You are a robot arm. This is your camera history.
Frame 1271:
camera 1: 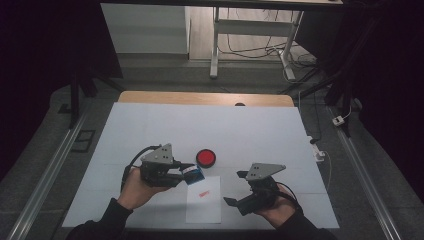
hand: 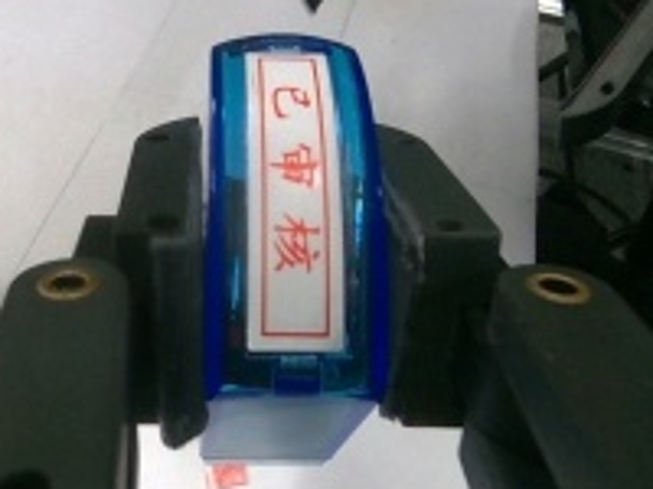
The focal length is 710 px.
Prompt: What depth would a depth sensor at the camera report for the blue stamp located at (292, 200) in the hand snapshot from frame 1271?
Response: 3.9 inches

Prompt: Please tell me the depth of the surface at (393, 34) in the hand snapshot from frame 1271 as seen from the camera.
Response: 15.7 inches

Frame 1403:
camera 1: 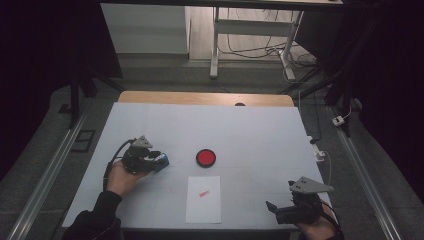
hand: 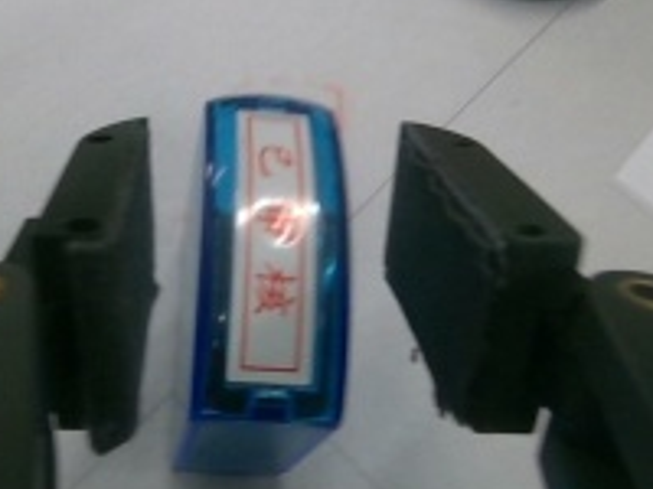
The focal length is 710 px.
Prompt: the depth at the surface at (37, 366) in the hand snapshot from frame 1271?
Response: 2.5 inches

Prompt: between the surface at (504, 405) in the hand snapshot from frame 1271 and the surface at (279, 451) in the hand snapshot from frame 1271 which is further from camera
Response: the surface at (279, 451) in the hand snapshot from frame 1271

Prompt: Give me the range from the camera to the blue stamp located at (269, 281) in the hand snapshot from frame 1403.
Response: 3.9 inches

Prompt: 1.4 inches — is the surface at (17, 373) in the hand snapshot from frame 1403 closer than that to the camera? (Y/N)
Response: N

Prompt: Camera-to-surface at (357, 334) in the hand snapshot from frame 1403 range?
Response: 5.8 inches

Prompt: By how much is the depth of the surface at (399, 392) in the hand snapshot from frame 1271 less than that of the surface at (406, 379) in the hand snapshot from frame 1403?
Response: 2.0 inches

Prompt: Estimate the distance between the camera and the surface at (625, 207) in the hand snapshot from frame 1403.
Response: 6.9 inches

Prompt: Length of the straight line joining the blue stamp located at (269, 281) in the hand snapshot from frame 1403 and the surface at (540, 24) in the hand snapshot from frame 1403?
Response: 5.0 inches

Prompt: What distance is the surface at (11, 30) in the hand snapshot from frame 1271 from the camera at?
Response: 13.5 inches

